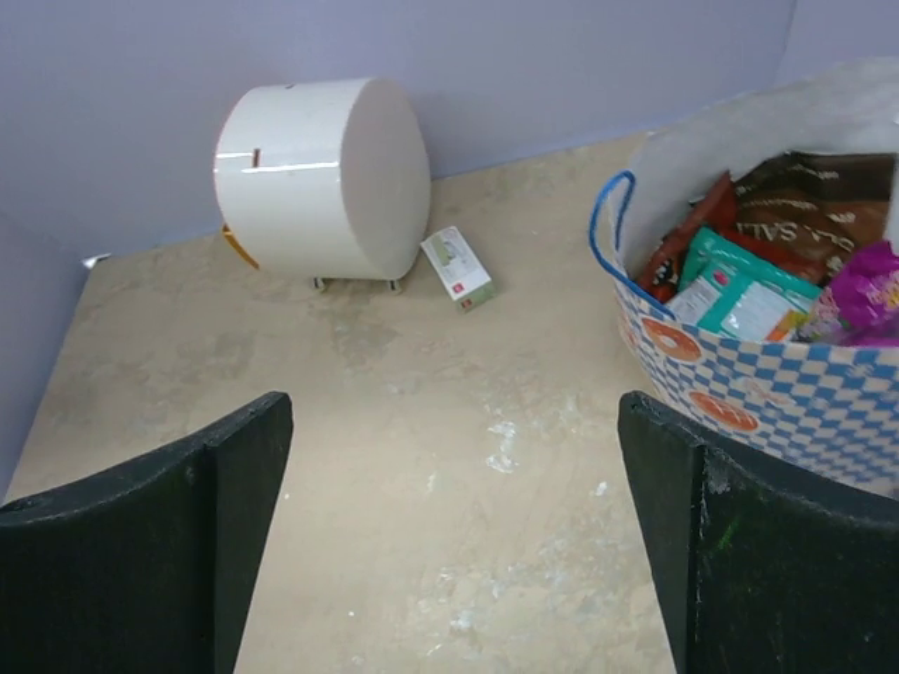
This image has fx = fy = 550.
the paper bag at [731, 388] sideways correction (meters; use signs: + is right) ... 0.181
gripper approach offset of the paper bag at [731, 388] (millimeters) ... 123
